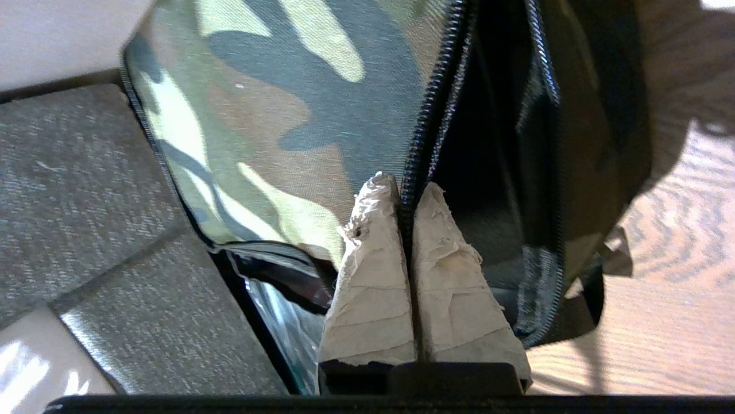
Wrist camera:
Can you tell how far pixel (x=194, y=206) is from the camera? Reply in plain English.
Pixel (x=194, y=206) sits 304 mm from the camera.
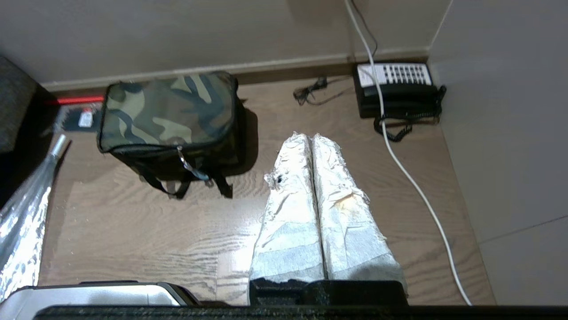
Can you tell how far pixel (x=17, y=74) is from the camera? Reply in plain English.
Pixel (x=17, y=74) sits 763 mm from the camera.
